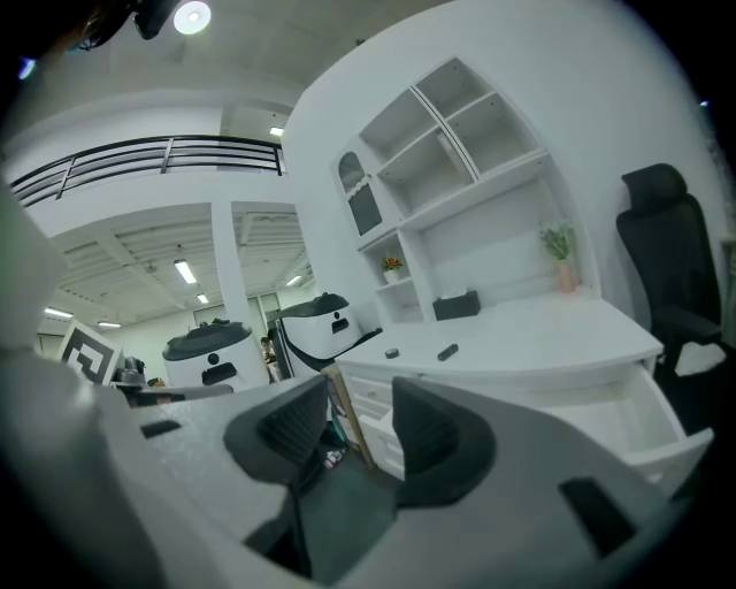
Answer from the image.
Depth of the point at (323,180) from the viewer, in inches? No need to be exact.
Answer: Roughly 58 in
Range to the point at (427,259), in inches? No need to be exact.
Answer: Roughly 37 in
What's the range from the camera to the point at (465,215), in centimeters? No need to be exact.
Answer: Roughly 77 cm
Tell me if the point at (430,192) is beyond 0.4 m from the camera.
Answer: Yep
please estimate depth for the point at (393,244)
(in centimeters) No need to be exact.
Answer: Roughly 103 cm
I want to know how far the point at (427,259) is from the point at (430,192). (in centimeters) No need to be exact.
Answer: Roughly 38 cm
